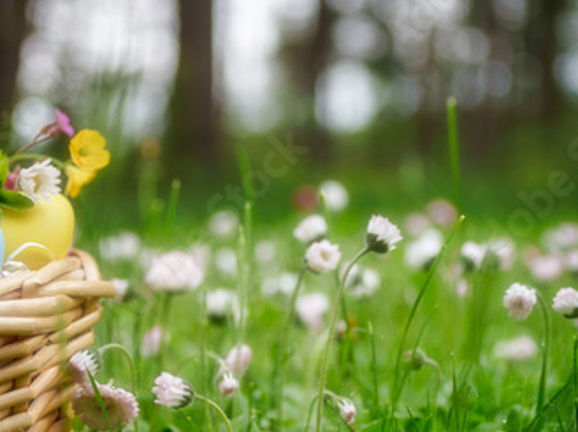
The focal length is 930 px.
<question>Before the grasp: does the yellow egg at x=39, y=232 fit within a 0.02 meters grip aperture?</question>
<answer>no</answer>
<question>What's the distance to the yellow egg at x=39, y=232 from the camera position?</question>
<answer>0.455 meters</answer>
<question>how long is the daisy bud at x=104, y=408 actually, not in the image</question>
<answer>0.029 meters</answer>
